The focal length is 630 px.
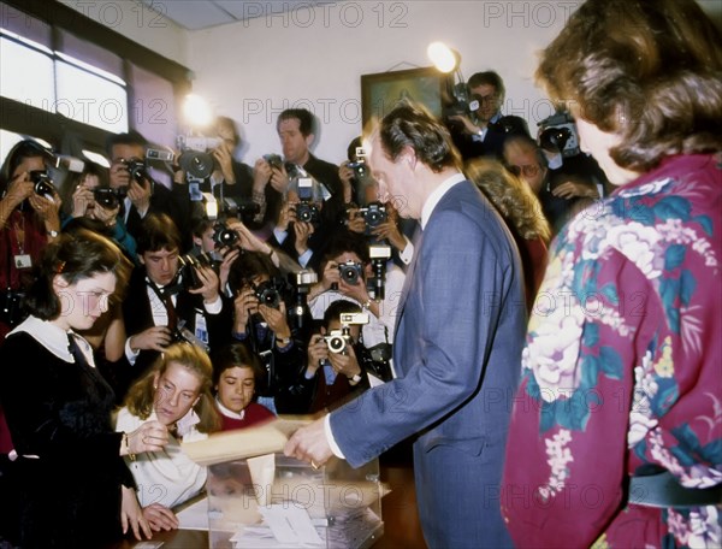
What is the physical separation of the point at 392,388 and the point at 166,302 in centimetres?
237

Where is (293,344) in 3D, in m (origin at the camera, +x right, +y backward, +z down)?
(-0.36, -3.35, 0.37)

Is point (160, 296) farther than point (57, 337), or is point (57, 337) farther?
point (160, 296)

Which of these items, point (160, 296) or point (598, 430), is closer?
point (598, 430)

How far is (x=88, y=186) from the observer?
3.20 m

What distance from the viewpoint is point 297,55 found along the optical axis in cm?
417

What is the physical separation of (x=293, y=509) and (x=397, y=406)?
1.23 feet

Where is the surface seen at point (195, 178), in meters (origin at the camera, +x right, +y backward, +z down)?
(-0.90, -3.47, -0.52)

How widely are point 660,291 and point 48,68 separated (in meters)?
3.41

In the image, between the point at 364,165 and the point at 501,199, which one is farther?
the point at 364,165

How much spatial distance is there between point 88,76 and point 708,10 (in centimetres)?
350

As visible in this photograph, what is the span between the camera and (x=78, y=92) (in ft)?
11.4

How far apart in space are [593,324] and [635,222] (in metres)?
0.11

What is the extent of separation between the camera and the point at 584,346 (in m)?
0.65

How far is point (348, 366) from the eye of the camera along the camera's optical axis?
3209 millimetres

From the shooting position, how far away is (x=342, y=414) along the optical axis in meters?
1.18

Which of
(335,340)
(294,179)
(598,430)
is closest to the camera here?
(598,430)

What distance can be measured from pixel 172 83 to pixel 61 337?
277 cm

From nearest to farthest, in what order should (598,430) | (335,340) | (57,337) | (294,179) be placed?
(598,430), (57,337), (335,340), (294,179)

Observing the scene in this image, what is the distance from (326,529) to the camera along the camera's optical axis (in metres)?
1.34

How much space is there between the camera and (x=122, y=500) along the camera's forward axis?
1800 mm

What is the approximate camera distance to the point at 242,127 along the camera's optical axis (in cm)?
427

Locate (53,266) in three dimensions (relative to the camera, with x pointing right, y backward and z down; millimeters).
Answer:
(-927, -1915, -24)
